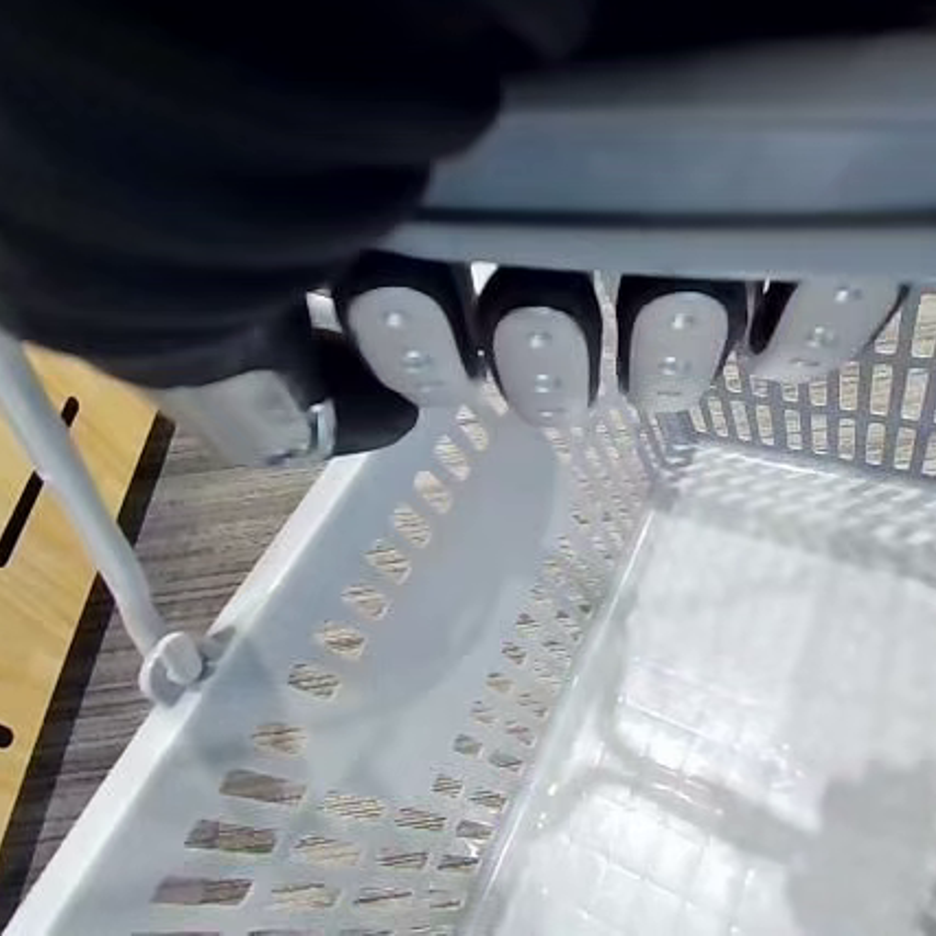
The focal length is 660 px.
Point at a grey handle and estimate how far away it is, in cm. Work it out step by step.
Position in the image: (888, 156)
Edges: (829, 272), (838, 42)
Span in the image = sqrt((838 - 829)^2 + (272 - 42)^2) = 230 px
True span ≈ 1.9 cm
Depth = focal length * true span / span in the image = 660 * 1.9 / 230 = 5.5 cm
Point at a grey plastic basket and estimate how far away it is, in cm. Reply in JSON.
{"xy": [880, 649], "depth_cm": 30.1}
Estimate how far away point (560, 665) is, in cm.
31.3
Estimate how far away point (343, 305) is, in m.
0.08
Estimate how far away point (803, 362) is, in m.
0.09
